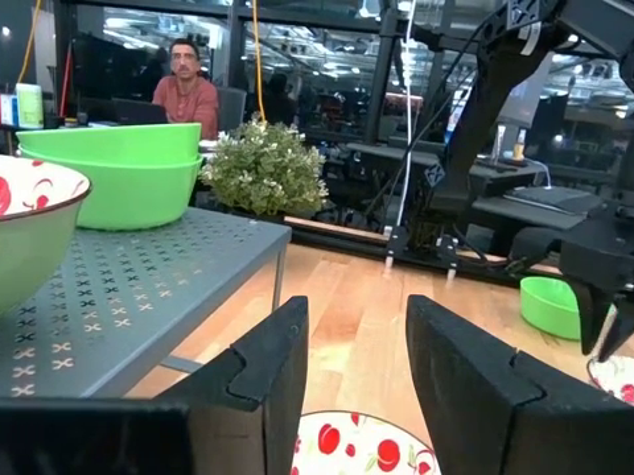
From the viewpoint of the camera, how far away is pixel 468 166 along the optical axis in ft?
2.212

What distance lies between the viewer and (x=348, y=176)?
1.364 m

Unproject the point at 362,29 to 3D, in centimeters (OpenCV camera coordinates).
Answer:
(31.9, -146.3, 301.5)

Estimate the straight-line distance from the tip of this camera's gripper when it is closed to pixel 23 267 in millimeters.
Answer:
123

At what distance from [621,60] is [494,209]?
66.1cm

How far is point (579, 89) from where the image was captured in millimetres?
2486

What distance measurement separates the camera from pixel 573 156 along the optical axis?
258.1 cm

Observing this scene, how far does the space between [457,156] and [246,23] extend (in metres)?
2.924

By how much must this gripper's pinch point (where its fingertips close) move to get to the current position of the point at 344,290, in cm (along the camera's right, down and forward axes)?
(3.0, 5.6, 50.0)

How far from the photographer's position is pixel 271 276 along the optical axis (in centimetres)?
62.9

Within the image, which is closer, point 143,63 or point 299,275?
point 299,275

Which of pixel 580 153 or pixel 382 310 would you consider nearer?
pixel 382 310

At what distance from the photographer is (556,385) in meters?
0.060

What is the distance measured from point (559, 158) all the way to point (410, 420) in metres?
2.714

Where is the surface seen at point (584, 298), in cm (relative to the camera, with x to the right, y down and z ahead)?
(24.2, 5.6, 38.6)

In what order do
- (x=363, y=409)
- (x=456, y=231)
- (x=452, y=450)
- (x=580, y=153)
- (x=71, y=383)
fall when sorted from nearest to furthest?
(x=452, y=450), (x=71, y=383), (x=363, y=409), (x=456, y=231), (x=580, y=153)

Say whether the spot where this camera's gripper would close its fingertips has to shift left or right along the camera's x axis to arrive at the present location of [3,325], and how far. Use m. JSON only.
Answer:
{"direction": "left", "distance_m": 0.137}

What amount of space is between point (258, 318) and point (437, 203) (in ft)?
1.183

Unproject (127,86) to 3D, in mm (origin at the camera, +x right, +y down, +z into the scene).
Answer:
(-1512, -1206, 3385)

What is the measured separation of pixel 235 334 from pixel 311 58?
2.975 meters

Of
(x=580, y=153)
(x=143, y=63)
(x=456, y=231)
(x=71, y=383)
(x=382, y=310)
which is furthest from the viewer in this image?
(x=143, y=63)

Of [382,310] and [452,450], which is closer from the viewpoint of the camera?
[452,450]

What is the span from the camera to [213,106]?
7.989ft

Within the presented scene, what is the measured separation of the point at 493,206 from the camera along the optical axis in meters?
1.046

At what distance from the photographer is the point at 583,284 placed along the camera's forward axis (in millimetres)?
383

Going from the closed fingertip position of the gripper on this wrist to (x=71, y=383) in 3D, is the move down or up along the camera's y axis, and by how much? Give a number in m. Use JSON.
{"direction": "down", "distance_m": 0.030}

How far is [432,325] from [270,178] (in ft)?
1.796
